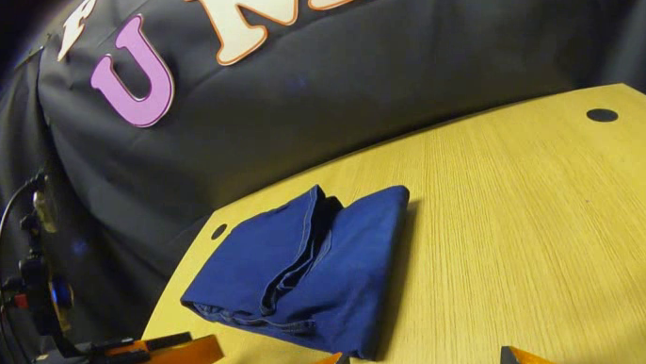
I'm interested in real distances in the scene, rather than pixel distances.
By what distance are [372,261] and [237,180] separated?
1.847ft

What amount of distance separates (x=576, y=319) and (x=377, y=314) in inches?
6.88

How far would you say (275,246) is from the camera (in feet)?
1.363

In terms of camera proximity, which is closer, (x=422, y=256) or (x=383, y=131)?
(x=422, y=256)

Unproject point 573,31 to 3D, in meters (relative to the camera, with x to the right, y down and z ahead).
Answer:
(0.401, -0.348, 0.342)

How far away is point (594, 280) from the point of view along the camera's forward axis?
154 millimetres

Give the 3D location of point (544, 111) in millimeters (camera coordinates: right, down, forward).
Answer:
(354, -155, 397)

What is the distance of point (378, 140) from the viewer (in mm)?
620

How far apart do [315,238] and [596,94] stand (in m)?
0.555

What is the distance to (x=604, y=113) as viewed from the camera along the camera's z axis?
0.997ft

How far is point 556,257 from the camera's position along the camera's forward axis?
196 millimetres

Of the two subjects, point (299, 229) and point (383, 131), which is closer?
point (299, 229)

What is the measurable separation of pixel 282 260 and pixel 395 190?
0.585ft

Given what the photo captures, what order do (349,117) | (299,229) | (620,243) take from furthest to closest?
(349,117) > (299,229) > (620,243)

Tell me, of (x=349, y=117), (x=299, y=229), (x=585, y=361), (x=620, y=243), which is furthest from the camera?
(x=349, y=117)

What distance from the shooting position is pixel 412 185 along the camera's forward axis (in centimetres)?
43.4

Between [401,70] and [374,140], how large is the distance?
181mm

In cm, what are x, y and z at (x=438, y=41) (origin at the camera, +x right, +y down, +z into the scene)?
(17.5, -29.1, 45.4)

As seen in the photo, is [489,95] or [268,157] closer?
[489,95]

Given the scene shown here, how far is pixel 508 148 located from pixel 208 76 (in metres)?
0.608

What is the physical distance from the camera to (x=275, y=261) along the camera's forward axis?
0.386 m

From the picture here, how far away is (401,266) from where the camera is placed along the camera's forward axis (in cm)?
31.1

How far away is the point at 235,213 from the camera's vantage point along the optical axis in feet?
2.602
